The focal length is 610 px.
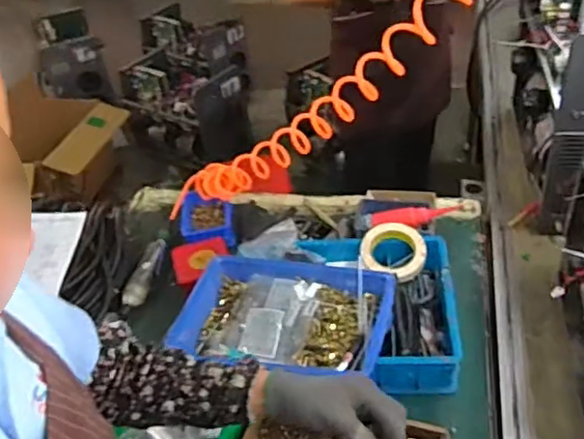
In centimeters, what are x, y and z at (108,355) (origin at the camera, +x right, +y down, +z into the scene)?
(-20.2, 15.0, 68.3)

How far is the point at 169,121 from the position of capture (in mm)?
2695

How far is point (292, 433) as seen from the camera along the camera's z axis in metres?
0.908

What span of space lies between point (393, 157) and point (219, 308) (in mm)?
1046

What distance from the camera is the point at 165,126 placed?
2.770 metres

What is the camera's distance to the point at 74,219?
4.146ft

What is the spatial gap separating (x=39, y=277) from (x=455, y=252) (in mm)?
763

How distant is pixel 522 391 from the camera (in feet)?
3.086

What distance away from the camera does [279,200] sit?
4.495 feet

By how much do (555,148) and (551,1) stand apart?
37.2cm

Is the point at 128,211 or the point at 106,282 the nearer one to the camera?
the point at 106,282

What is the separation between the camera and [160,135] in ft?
9.244

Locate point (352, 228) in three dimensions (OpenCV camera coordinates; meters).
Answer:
(0.117, 0.018, 1.169)

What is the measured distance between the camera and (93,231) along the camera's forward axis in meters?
1.259

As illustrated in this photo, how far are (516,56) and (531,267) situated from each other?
1.672ft

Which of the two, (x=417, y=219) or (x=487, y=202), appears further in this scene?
(x=487, y=202)

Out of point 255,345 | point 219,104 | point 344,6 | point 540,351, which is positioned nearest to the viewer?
point 255,345

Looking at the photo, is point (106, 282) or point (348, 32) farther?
point (348, 32)

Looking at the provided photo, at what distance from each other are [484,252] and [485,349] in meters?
0.225

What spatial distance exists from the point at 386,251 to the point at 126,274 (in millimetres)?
509

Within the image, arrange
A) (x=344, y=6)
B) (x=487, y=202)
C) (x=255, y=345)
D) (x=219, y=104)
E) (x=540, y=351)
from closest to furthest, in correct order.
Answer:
(x=255, y=345) → (x=540, y=351) → (x=487, y=202) → (x=344, y=6) → (x=219, y=104)

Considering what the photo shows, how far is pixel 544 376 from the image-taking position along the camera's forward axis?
0.957 metres

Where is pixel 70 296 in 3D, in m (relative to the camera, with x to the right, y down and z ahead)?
(-0.392, 0.136, 1.102)
